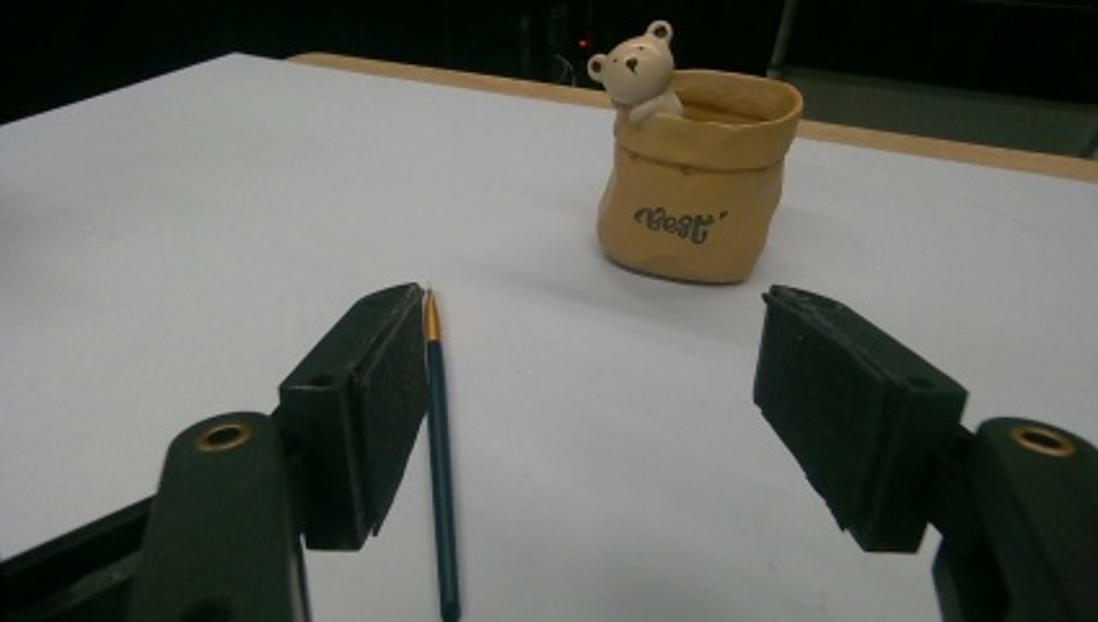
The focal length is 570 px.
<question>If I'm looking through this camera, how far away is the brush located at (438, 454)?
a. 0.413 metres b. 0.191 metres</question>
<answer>b</answer>
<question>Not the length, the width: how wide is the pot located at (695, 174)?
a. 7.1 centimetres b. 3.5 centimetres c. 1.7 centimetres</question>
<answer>a</answer>
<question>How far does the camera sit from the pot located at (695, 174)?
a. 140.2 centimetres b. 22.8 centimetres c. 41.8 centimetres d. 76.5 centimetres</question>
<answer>b</answer>
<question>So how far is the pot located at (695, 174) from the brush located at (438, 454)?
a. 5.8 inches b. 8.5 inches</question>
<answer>a</answer>
